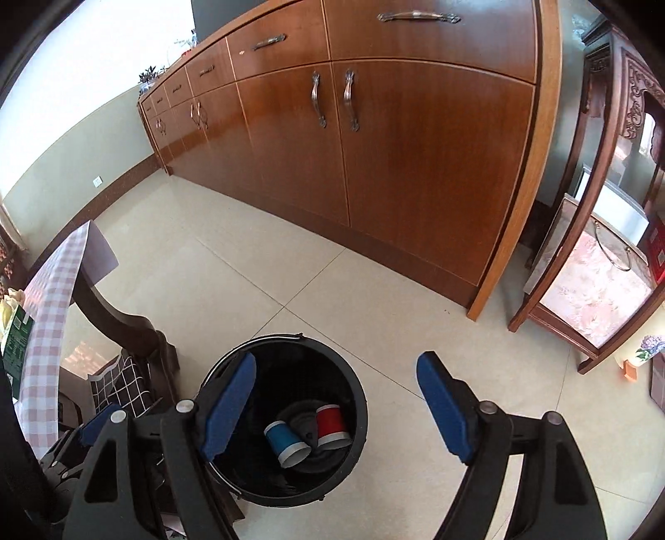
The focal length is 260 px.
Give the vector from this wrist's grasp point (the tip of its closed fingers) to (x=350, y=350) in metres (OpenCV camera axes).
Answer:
(0.035, 0.117, 0.465)

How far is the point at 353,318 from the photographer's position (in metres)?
0.650

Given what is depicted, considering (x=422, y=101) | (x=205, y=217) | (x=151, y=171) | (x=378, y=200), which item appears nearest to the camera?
(x=422, y=101)

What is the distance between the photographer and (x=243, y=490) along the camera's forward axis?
220 millimetres

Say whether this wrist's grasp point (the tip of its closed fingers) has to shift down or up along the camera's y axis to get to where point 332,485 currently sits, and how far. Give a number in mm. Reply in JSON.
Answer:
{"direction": "down", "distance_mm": 190}

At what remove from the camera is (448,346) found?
0.565 metres

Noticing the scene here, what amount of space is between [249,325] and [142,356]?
1.048 ft

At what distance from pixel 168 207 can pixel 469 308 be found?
160.4 centimetres

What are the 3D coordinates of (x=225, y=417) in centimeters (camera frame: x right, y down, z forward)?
(-4.0, 4.8, 7.8)

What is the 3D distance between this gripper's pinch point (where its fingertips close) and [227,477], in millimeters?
267

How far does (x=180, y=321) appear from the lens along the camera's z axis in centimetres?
70.6

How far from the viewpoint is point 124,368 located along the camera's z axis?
0.462 meters

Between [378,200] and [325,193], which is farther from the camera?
[325,193]

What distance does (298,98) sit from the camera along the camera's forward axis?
479mm

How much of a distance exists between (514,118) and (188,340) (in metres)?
0.915

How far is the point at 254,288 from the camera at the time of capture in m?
0.752

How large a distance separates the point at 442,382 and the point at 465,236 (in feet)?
1.529

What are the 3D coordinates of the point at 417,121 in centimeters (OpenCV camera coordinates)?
(14.6, -29.1, 36.6)

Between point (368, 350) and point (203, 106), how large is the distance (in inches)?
41.71

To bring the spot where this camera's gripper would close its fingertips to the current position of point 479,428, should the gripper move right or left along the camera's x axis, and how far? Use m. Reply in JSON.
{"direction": "right", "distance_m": 0.046}

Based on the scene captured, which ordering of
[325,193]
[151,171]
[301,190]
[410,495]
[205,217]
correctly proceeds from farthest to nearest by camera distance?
[151,171], [205,217], [301,190], [325,193], [410,495]

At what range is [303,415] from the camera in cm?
50.5

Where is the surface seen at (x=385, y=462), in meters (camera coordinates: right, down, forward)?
(0.101, 0.356, 0.419)

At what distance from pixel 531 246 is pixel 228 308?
1.049m

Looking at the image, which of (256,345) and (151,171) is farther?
(151,171)

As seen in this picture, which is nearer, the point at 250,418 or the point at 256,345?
the point at 256,345

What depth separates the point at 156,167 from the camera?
6.212 ft
